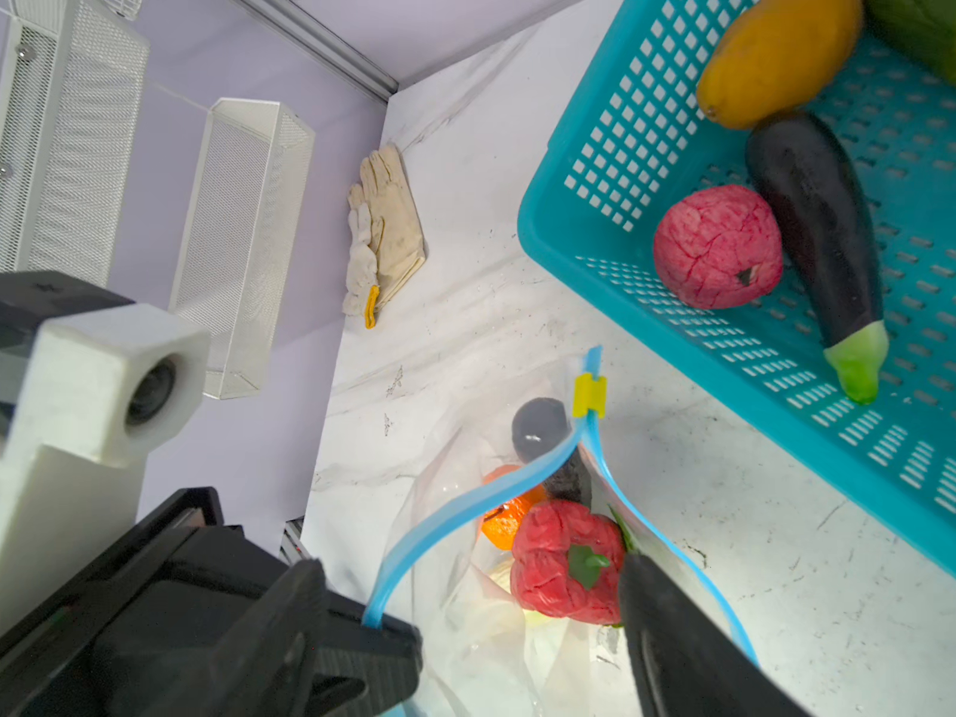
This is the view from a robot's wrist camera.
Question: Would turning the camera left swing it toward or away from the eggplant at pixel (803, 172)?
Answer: away from

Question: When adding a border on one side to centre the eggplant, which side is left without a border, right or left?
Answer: left

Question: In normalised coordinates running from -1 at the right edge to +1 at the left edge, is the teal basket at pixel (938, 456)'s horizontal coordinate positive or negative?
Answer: negative

